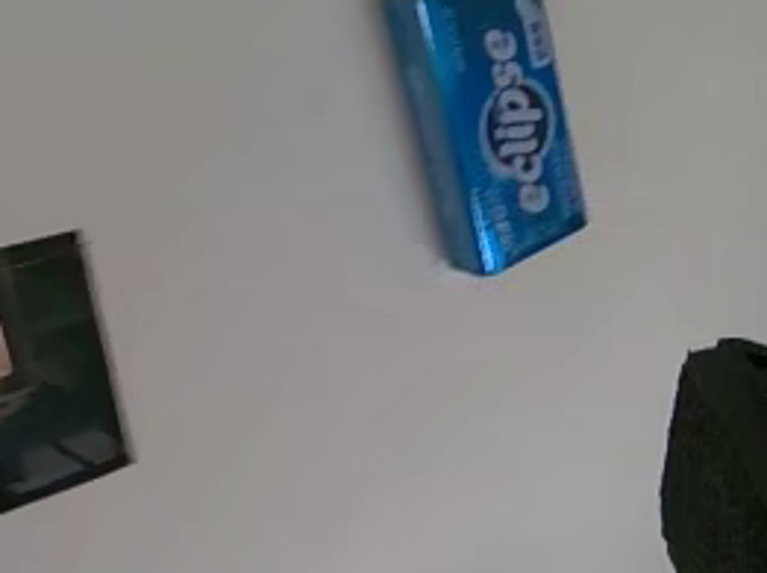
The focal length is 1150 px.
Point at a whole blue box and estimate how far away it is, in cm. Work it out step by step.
Pixel: (468, 27)
Edges: (417, 132), (559, 95)
Size in pixels = sqrt((559 - 417)**2 + (132 - 95)**2) = 147 px
True size ~ 3.8 cm
Distance from the camera = focal length * true size / size in pixels = 1150 * 3.8 / 147 = 29.7 cm
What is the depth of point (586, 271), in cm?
34.3
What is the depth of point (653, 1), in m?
0.337
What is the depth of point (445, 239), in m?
0.310
